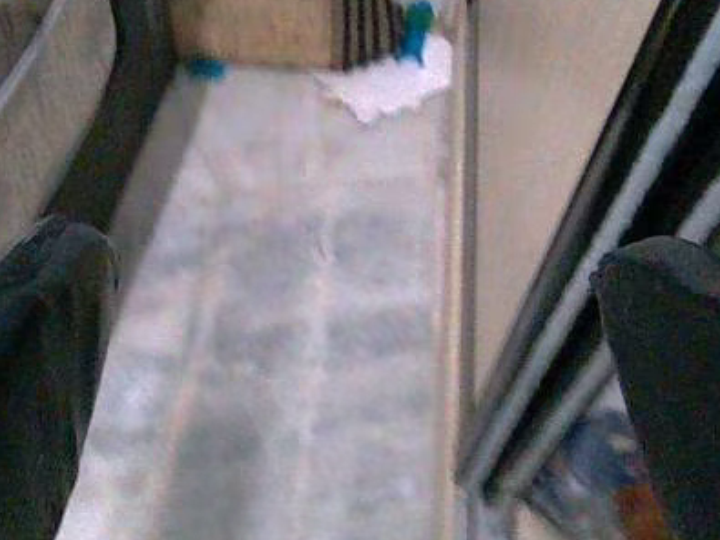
Camera-to-point at (246,223) range? Use cm. Round it. Just the number.
=> 99
Is it the case that the point at (51,199) lies farther from the camera than the point at (443,117)? Write 1 for yes and 0 for no.
=> 0
What is the depth value of the point at (327,199)? Use cm. Round it. Just the number.
=> 103
Is the point at (396,6) less than 300 cm from the camera? Write 1 for yes and 0 for no.
=> 1
